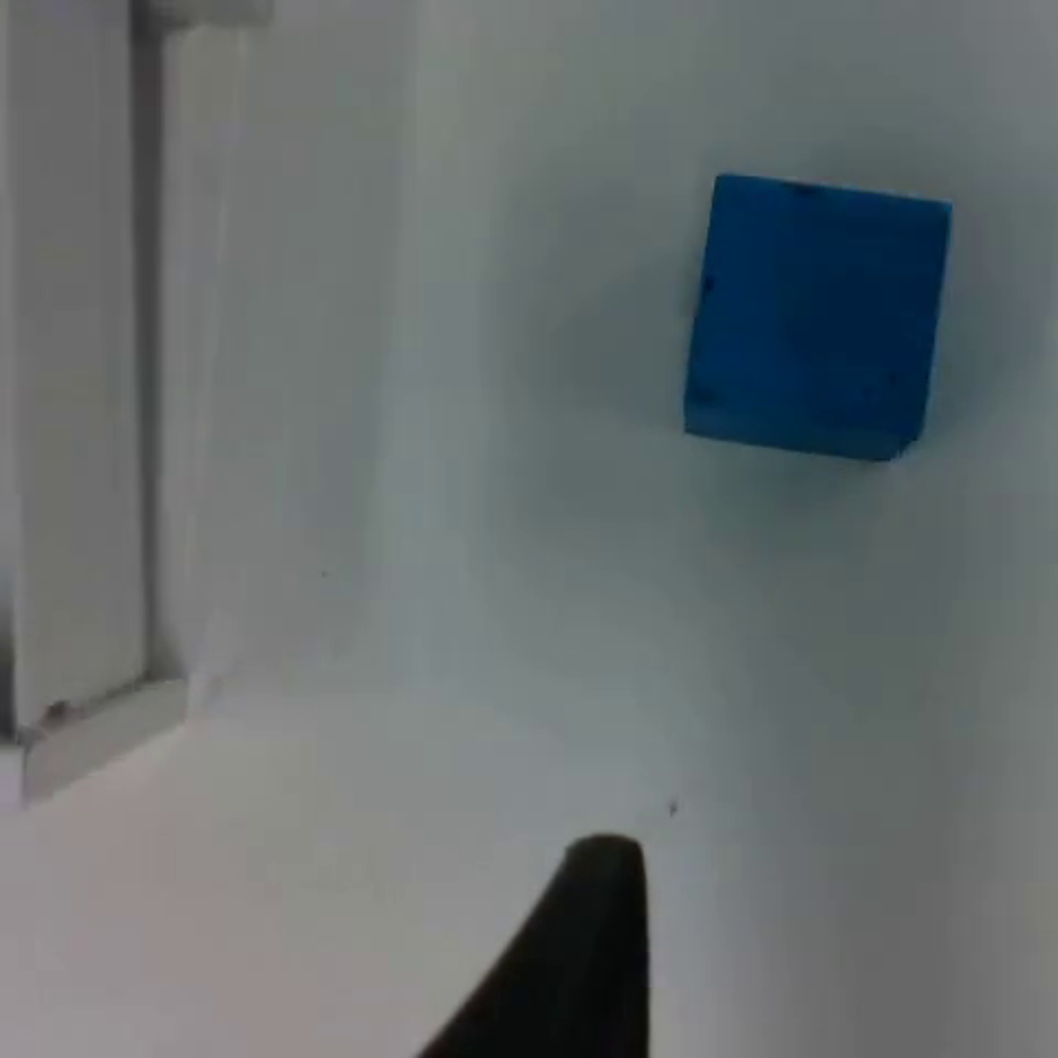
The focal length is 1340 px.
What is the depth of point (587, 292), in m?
0.327
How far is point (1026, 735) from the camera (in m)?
0.319
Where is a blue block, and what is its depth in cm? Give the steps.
Pixel: (816, 316)
Edges: (697, 303), (935, 334)
Apparent size = sqrt((935 - 697)**2 + (334 - 303)**2) = 240 px
Real size ~ 4.9 cm
Depth = focal length * real size / apparent size = 1340 * 4.9 / 240 = 27.4 cm
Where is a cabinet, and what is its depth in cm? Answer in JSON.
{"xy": [78, 441], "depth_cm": 28.3}
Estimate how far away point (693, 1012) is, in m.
0.315
